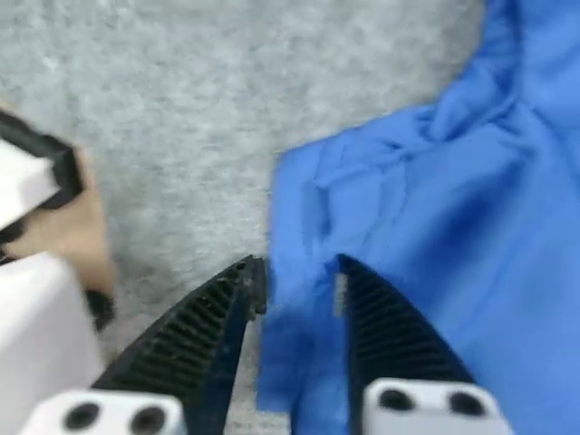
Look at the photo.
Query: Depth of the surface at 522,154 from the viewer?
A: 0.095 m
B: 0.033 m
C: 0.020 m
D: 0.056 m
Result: A
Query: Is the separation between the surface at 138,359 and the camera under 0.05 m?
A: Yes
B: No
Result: B
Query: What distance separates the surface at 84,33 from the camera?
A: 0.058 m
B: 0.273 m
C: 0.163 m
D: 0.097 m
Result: D
